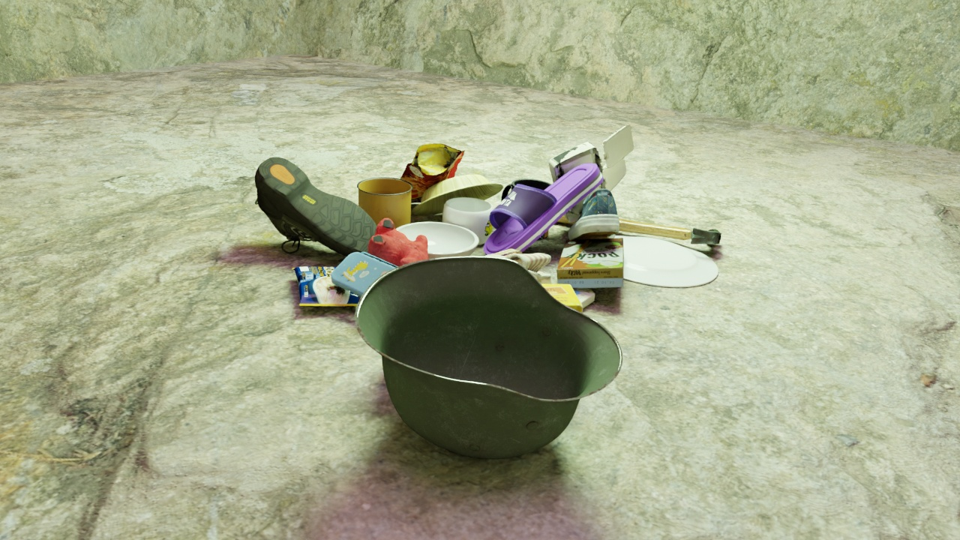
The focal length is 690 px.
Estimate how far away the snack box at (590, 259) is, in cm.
115.0
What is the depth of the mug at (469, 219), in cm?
129.3
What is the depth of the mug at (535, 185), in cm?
134.7
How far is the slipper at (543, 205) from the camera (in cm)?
122.0
